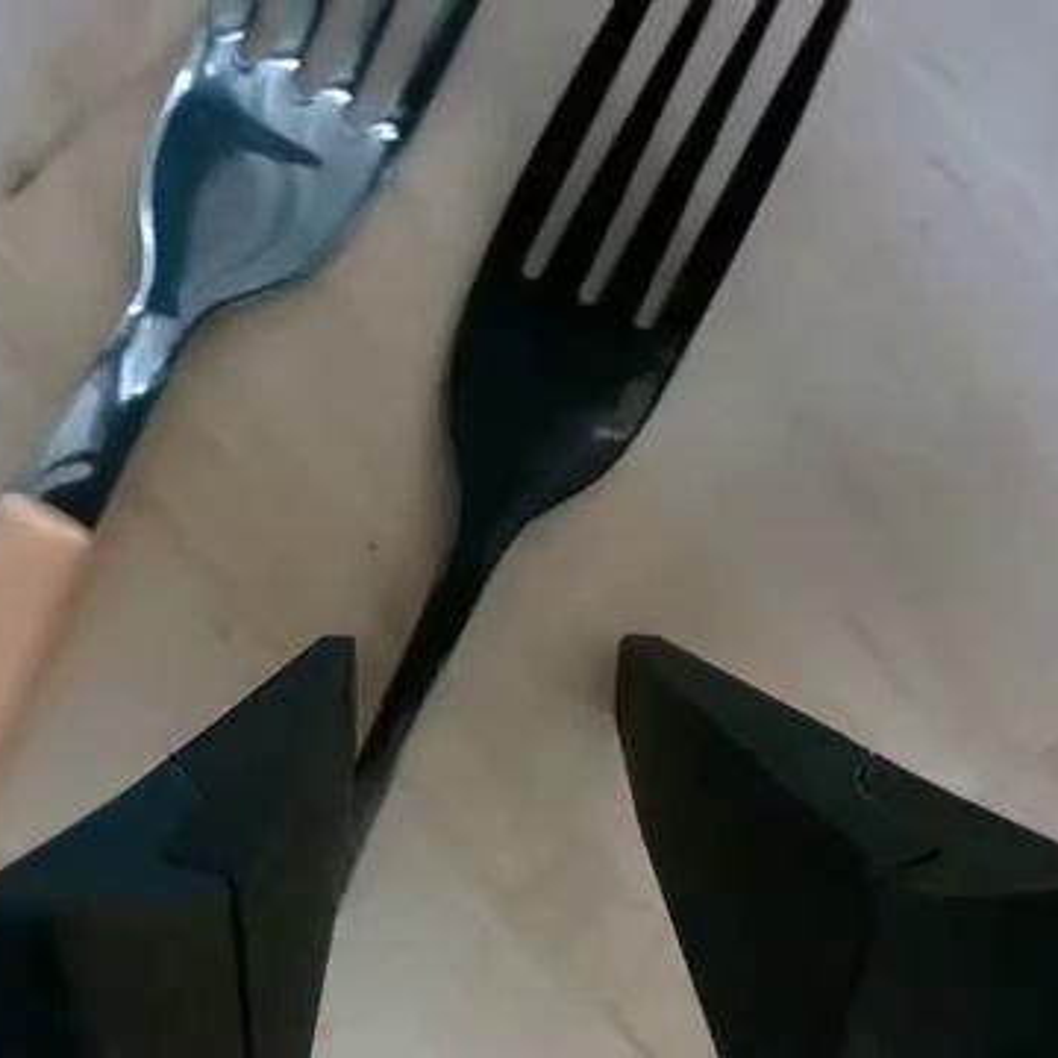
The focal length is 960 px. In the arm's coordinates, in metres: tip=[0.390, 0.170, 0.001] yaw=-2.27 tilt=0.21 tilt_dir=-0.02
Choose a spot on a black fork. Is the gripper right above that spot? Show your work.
Black fork: pixel (618, 280)
Going straight down, the gripper lands at: (514, 679)
Gap right in the picture ≈ 0.010 m
Gap up in the picture ≈ 0.045 m
Picture right, in the arm's axes = (cos(yaw), sin(yaw)) = (cos(-2.27), sin(-2.27)) = (-0.644, -0.765)
Picture up, in the arm's axes = (-sin(yaw), cos(yaw)) = (0.765, -0.644)
Move = gap right × picture right + gap up × picture up = 0.010 × (-0.644, -0.765) + 0.045 × (0.765, -0.644) = (0.028, -0.037) m
Target = tip + move = (0.390, 0.170) + (0.028, -0.037) = (0.418, 0.133) m
Distance to move = √(0.028² + (-0.037)²) = 0.046 m
Lined up (within 0.02 m)? 0.046 ≥ 0.02, so no
